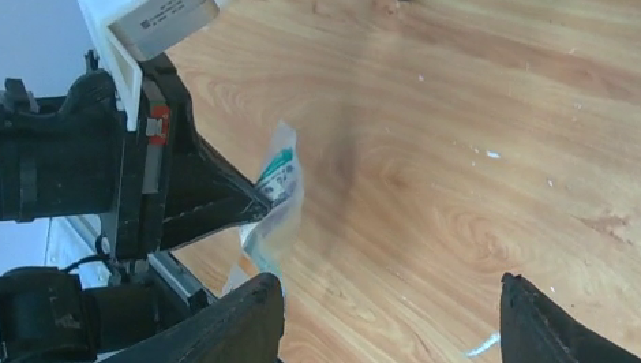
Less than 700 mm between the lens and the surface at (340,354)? yes
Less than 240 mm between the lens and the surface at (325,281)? no
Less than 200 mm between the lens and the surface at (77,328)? no
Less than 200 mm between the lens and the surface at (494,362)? no
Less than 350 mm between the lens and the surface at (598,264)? yes
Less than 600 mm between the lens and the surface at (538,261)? yes
